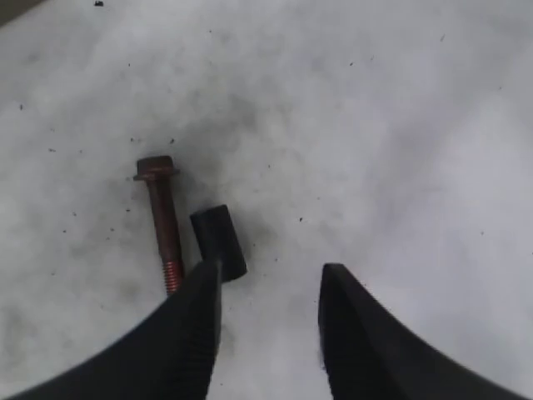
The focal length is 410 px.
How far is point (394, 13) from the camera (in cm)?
24.2
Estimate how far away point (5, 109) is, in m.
0.18
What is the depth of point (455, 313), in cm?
23.0
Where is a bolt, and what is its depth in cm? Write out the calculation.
Position in the image: (154, 170)
Edge pixels: (150, 157), (183, 270)
Size in pixels = sqrt((183 - 150)^2 + (270 - 157)^2) = 118 px
Actual size: about 5.3 cm
Depth = focal length * actual size / size in pixels = 410 * 5.3 / 118 = 18.4 cm
